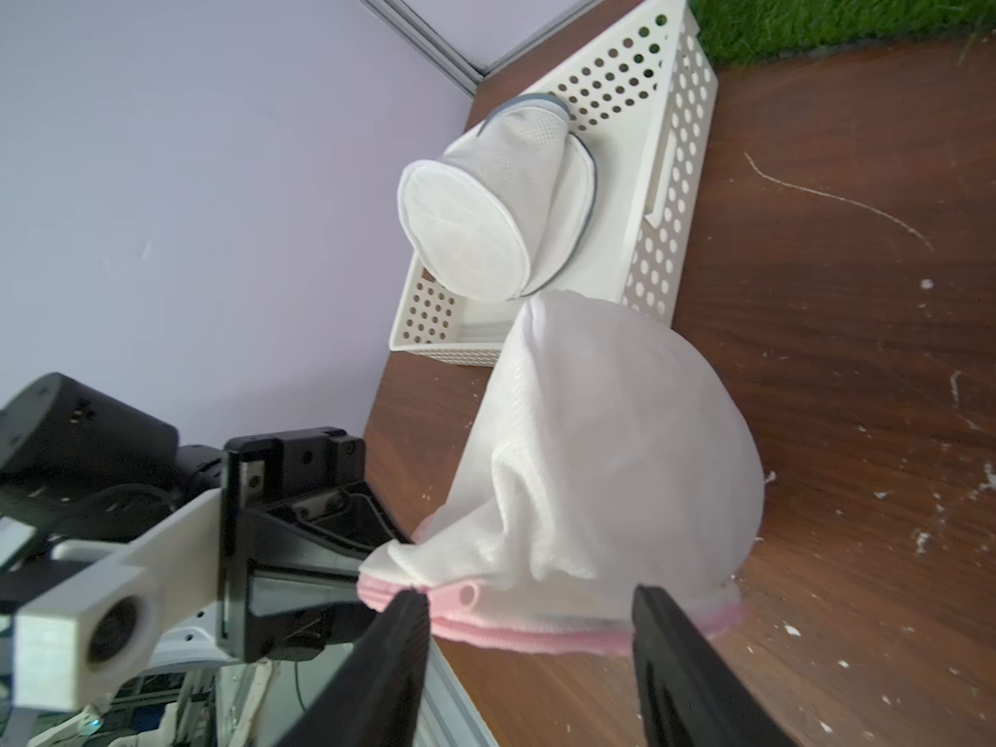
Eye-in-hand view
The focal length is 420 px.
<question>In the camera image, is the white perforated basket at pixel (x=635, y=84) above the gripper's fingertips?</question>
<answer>yes</answer>
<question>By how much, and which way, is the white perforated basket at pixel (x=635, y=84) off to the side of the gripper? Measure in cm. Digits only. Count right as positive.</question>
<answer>+10.6</answer>
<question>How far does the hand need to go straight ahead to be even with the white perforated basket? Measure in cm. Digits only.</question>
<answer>38.0</answer>
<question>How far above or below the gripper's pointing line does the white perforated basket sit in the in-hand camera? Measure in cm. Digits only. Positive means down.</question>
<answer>-13.9</answer>
